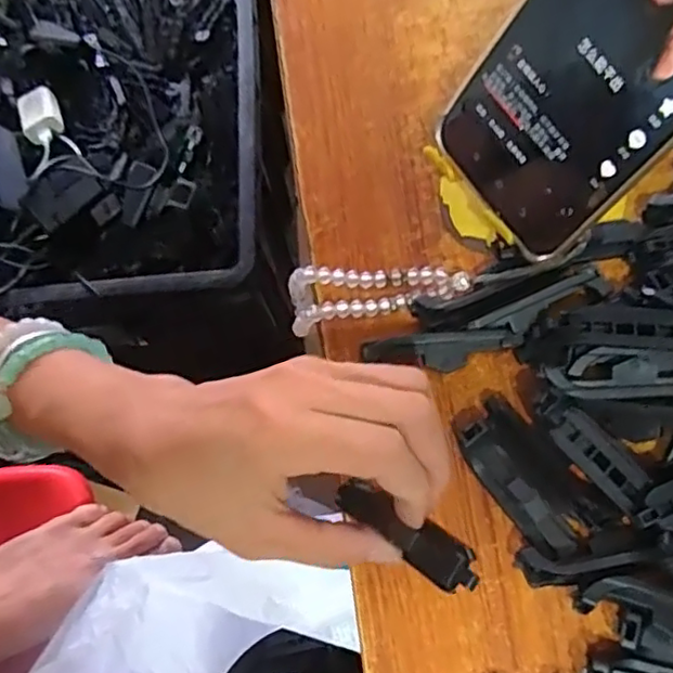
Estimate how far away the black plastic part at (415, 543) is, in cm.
25.1
